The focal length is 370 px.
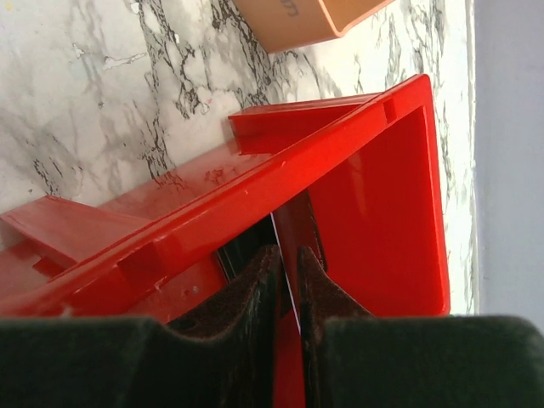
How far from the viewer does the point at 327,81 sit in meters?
0.216

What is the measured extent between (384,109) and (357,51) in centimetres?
14.1

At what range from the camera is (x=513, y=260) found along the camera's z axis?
0.462 metres

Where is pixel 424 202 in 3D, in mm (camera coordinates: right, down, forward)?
(65, -1, 152)

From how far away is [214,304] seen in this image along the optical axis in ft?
0.289

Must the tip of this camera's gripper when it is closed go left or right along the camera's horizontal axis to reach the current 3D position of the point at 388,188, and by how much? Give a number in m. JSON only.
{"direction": "right", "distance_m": 0.045}

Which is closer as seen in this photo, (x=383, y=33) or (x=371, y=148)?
(x=371, y=148)

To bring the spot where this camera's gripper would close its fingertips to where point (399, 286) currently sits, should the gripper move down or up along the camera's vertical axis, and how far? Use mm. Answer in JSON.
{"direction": "down", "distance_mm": 22}

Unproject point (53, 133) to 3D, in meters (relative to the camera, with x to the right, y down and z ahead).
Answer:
(-0.069, -0.022, 0.123)

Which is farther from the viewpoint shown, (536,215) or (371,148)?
(536,215)

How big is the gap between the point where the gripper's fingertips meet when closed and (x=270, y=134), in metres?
0.049

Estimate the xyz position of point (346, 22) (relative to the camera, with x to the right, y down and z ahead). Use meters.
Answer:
(0.032, -0.077, 0.154)

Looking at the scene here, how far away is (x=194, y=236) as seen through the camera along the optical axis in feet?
0.228

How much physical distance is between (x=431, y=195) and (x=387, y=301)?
0.231ft

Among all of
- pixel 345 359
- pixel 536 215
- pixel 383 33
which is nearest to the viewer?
pixel 345 359

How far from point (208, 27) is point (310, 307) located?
128 mm

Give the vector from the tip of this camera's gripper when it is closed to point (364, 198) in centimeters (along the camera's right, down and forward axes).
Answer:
(3.7, -2.2, 2.4)

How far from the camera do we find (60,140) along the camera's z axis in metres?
0.124

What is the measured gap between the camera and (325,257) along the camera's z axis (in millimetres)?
210

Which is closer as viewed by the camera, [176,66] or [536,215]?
[176,66]

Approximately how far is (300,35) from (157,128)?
7.4 centimetres

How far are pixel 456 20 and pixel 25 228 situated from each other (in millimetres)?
398

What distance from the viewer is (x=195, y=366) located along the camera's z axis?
0.048 m

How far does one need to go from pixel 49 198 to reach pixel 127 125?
0.037 m

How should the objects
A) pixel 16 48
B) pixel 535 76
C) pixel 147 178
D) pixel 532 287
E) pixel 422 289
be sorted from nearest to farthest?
1. pixel 16 48
2. pixel 147 178
3. pixel 422 289
4. pixel 535 76
5. pixel 532 287

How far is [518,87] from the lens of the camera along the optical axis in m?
0.389

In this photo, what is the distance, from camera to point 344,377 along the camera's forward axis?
30 mm
